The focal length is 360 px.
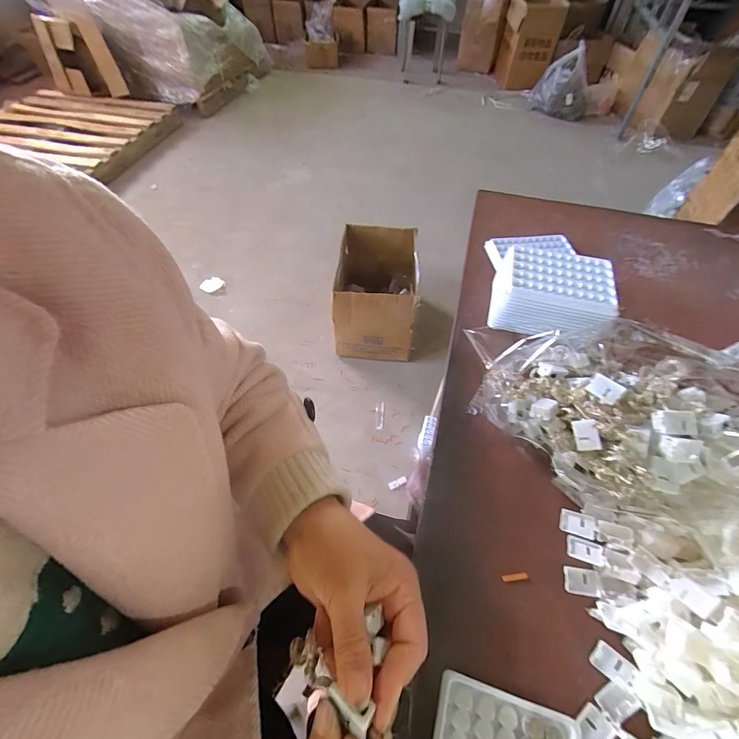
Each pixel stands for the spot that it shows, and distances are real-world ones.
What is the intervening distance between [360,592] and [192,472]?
0.426ft

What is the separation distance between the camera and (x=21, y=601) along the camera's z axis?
16.4cm

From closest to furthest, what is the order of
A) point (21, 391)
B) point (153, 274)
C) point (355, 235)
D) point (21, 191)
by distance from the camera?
point (21, 391) < point (21, 191) < point (153, 274) < point (355, 235)

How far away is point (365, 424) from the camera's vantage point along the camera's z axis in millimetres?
1201

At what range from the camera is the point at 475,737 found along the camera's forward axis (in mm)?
252

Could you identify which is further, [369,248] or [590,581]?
[369,248]

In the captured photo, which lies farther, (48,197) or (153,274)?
(153,274)

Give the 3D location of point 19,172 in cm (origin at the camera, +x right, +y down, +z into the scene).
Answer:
(-17.2, -9.7, 17.8)

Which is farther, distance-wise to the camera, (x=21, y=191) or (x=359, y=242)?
(x=359, y=242)

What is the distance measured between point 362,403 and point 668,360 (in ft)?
3.122

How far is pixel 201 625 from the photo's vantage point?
9.14 inches

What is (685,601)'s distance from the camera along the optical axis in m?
0.271

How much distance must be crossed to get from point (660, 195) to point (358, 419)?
171.3 cm

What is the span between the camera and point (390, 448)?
44.97 inches

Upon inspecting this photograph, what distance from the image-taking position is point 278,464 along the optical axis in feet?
0.974

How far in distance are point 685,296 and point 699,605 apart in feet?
1.465

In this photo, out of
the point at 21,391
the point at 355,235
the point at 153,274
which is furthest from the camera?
the point at 355,235

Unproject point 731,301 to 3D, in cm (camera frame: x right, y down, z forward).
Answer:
(53.0, -10.0, 52.9)

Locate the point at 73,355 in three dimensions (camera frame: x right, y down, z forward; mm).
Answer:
(-158, -7, 193)

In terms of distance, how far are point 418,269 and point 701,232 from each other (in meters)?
0.768

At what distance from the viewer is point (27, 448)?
150 mm

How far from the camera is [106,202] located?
20.7cm

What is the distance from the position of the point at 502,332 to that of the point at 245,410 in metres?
0.339
